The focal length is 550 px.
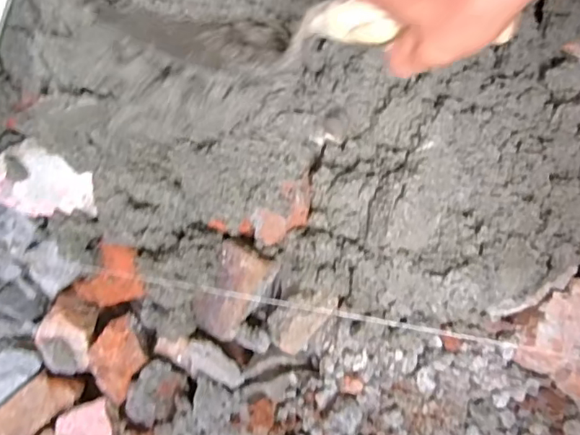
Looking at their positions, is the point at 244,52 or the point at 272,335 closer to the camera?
the point at 244,52

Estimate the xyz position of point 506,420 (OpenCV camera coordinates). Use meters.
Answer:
(0.168, 0.156, 0.447)

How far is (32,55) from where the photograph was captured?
448mm

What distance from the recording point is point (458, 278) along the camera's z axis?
41.4 cm

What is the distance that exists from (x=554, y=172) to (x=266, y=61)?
0.814 ft

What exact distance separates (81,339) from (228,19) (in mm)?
282

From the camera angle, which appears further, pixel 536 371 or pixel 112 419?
pixel 536 371

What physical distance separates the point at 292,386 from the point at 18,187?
0.892 ft

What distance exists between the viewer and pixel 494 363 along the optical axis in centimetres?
43.2

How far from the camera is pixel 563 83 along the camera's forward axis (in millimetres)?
446

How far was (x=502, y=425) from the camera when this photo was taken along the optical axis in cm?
44.6

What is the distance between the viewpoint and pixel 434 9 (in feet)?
0.994

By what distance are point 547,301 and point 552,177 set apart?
0.317ft

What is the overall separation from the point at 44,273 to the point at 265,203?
18.5cm

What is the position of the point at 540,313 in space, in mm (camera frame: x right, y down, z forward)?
(190, 72, 433)

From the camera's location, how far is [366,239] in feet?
1.416

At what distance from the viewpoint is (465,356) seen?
43.9 cm

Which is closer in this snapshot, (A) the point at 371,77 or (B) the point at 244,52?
(B) the point at 244,52

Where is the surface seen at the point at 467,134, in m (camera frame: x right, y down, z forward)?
(0.141, -0.066, 0.437)

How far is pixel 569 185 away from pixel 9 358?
45.9 cm

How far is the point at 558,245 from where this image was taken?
1.421ft
